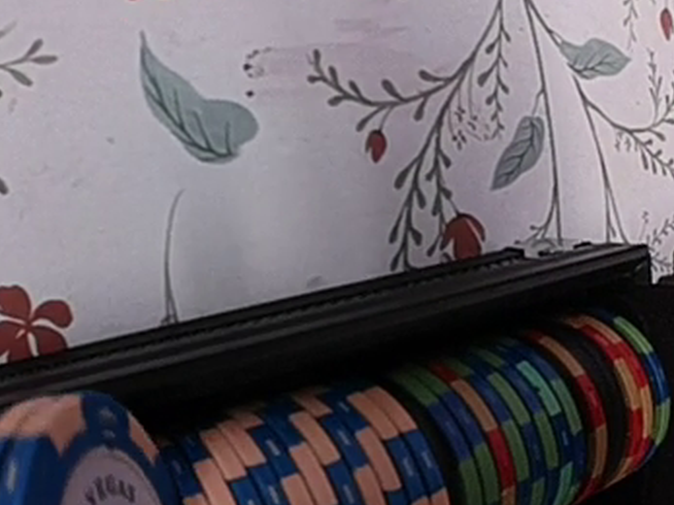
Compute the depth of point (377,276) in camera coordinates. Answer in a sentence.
The estimated depth of point (377,276) from the camera is 14 centimetres.
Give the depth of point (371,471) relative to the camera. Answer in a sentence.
From the look of it, point (371,471) is 9 centimetres from the camera.
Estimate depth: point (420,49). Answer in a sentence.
The camera is separated from point (420,49) by 14 centimetres.
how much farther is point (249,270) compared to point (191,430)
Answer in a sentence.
The depth of point (249,270) exceeds that of point (191,430) by 3 centimetres.
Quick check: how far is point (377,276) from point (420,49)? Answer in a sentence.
From point (377,276) to point (420,49) it is 5 centimetres.
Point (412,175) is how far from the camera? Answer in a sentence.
Along the camera's viewing axis, point (412,175) is 14 centimetres out.
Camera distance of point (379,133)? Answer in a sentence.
The distance from the camera to point (379,133) comes out to 14 centimetres.
